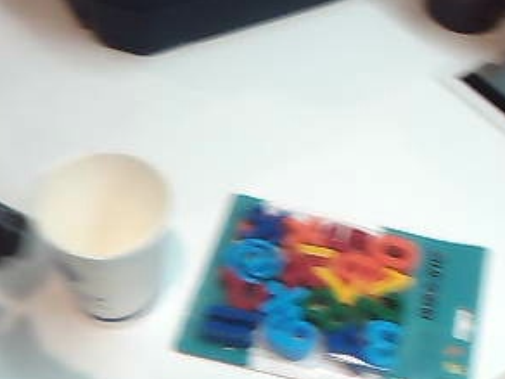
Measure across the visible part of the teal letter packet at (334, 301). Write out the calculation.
Physical size ~ 17.4 cm
Edges: (206, 272), (476, 333)
Size in pixels = sqrt((476 - 206)**2 + (333 - 272)**2) = 277 px
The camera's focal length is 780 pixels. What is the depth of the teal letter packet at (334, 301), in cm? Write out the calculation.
Depth = focal length * physical size / size in pixels = 780 * 17.4 / 277 = 49.0 cm
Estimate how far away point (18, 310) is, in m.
0.470
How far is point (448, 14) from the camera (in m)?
0.663
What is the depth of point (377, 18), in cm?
66.8
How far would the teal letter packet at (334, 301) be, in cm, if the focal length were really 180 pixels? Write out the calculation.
Depth = focal length * physical size / size in pixels = 180 * 17.4 / 277 = 11.3 cm
